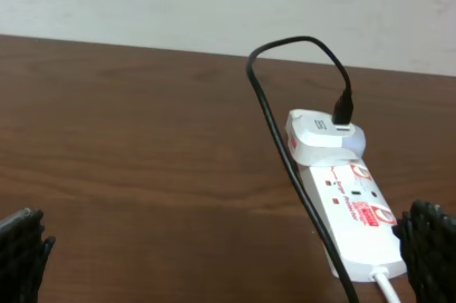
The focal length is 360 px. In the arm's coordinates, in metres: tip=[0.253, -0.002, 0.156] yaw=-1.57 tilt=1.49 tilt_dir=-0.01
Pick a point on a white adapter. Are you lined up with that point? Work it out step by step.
White adapter: at (326, 145)
Going straight down, the gripper lands: below the image
Gap right in the image ≈ 0.115 m
Gap up in the image ≈ 0.216 m
Image right, in the arm's axes = (cos(yaw), sin(yaw)) = (cos(-1.57), sin(-1.57)) = (0.001, -1.000)
Image up, in the arm's axes = (-sin(yaw), cos(yaw)) = (1.000, 0.001)
Move = gap right · image right + gap up · image up = 0.115 · (0.001, -1.000) + 0.216 · (1.000, 0.001) = (0.216, -0.115) m
Goal = tip + move = (0.253, -0.002) + (0.216, -0.115) = (0.469, -0.117) m
Length of the move = √(0.216² + (-0.115)²) = 0.245 m
Lined up (within 0.02 m)? 0.245 ≥ 0.02, so no
